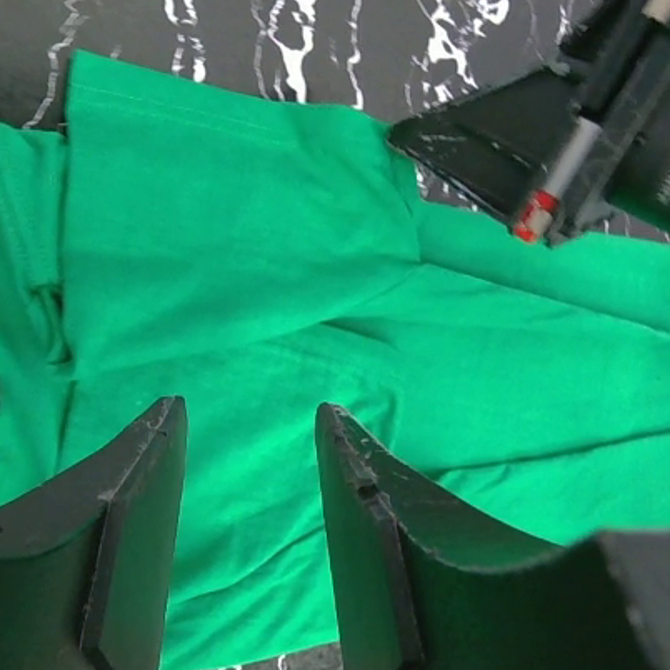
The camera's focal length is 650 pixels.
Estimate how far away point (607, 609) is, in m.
0.034
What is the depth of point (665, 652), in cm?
3.1
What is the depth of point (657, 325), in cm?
46.3
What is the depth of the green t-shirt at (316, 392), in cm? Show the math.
Actual size ≈ 27.0 cm
Edge pixels: (262, 656), (373, 121)
Size in the image = √((373 − 262)² + (656 − 121)²) = 546 px
Distance = focal length × actual size / size in the image = 650 × 27.0 / 546 = 32.1 cm
